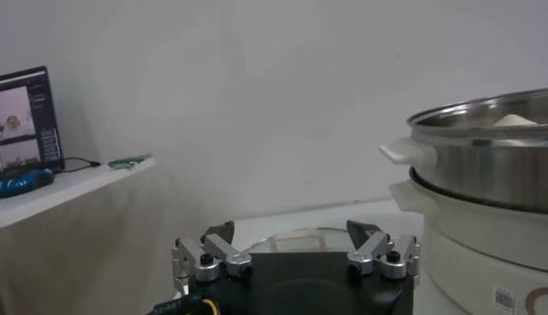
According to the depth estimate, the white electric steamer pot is 10.2 inches from the camera.
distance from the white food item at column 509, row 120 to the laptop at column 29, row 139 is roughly 38.3 inches
